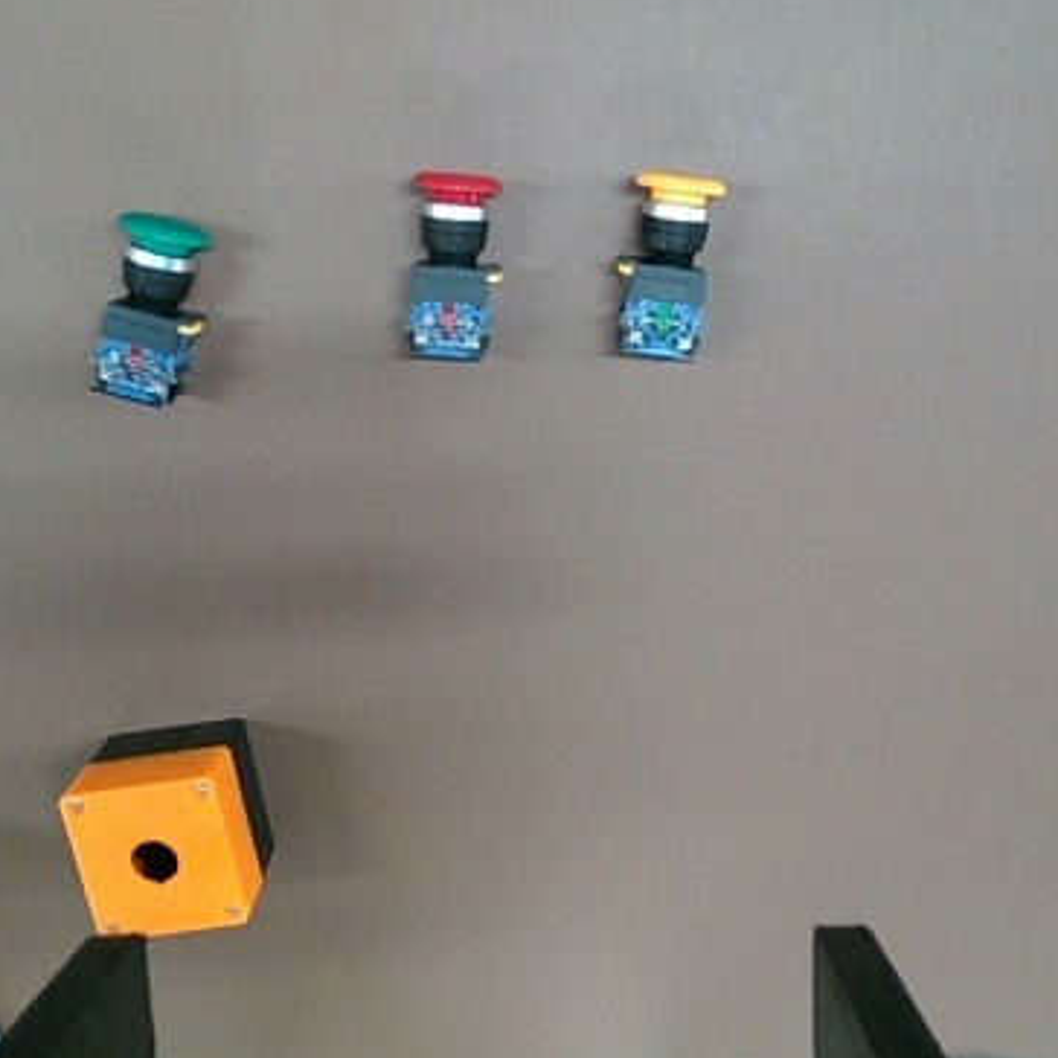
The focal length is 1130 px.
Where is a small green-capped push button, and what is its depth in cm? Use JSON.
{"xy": [172, 236], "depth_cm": 46.4}
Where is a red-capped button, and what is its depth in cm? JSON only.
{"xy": [449, 187], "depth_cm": 46.3}
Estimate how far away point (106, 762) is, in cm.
52.8
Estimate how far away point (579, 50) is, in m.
0.473
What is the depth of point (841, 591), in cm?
54.6
